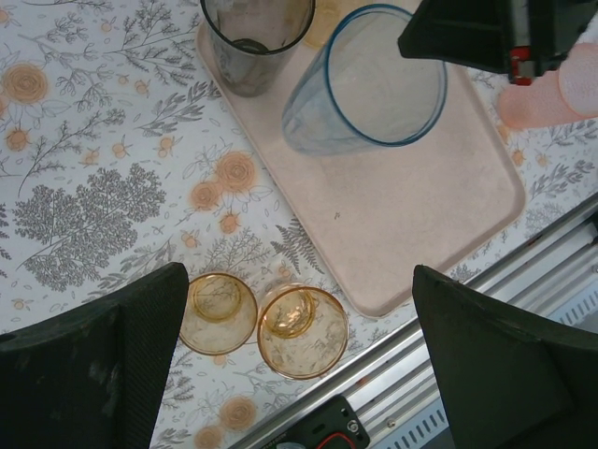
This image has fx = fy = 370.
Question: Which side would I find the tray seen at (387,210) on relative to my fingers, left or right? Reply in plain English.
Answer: Right.

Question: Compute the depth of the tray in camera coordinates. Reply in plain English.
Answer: Approximately 43.1 cm.

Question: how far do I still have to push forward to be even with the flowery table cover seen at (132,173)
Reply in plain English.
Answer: The flowery table cover: 20.0 cm.

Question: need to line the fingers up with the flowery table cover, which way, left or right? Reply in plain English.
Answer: The answer is left.

